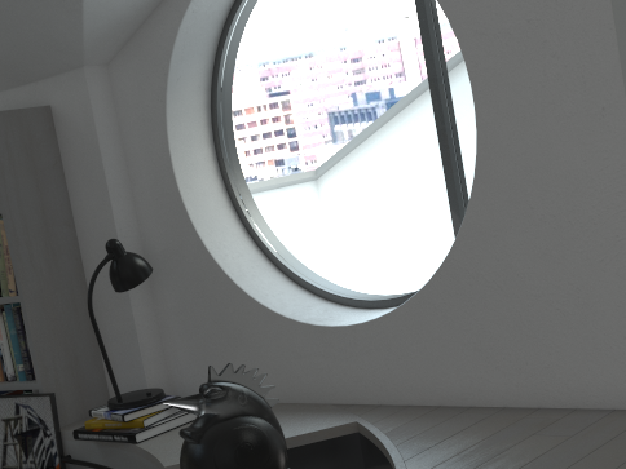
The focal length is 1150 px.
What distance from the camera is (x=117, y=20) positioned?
4.52 meters

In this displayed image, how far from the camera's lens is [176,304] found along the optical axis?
4835 millimetres

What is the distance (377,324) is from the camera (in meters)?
4.15

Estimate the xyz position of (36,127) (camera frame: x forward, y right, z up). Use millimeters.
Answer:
(4873, -1182, 460)

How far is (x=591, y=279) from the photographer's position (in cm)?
357

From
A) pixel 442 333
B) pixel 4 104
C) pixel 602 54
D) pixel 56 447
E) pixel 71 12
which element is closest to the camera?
pixel 602 54

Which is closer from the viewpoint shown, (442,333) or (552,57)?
(552,57)

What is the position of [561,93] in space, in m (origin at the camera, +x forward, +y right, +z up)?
(3.53, 0.75, 0.42)

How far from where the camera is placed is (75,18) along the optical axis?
4.39 meters

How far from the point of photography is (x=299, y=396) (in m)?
4.46

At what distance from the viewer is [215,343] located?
4.72 metres

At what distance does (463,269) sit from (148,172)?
1.57m

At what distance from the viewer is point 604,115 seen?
3.46 m

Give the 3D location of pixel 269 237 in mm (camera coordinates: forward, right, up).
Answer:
(21593, -821, -51)

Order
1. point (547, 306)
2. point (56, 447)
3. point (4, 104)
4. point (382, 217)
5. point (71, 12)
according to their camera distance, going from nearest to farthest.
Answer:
point (547, 306) → point (71, 12) → point (56, 447) → point (4, 104) → point (382, 217)

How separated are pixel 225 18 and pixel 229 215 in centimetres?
81

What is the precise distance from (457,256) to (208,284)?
4.02ft

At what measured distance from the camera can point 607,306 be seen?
356 centimetres

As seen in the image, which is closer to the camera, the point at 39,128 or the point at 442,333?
the point at 442,333

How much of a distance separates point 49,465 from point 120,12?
1897 millimetres

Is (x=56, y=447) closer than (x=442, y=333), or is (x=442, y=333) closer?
(x=442, y=333)

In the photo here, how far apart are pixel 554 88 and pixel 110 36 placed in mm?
1920

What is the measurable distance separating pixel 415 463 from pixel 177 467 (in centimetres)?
90
